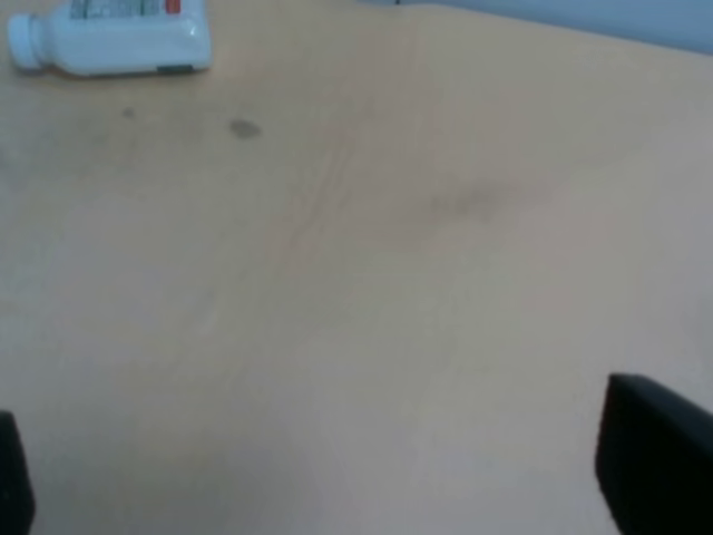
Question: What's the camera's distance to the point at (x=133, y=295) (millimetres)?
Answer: 427

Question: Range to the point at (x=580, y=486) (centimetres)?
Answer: 37.4

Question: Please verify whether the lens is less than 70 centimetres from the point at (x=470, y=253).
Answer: Yes.

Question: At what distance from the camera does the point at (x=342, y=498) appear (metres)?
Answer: 0.363

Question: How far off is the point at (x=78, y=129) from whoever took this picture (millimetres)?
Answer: 504

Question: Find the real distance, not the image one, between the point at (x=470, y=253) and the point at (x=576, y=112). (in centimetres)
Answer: 17.5

